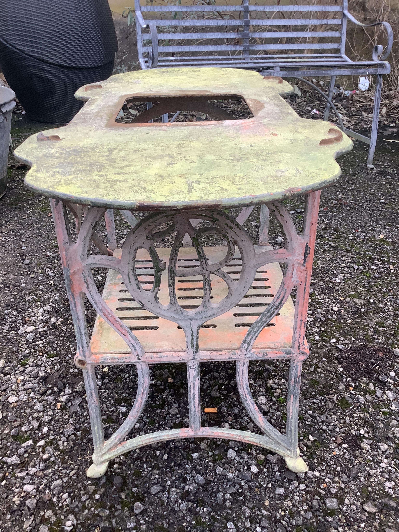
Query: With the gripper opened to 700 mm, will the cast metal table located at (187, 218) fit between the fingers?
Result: yes
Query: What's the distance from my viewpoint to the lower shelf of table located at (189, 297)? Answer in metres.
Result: 1.692
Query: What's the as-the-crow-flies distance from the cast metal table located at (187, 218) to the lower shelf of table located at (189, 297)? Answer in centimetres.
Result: 42.0
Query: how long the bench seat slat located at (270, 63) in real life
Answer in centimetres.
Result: 98.8
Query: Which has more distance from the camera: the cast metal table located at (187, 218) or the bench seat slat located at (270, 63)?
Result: bench seat slat
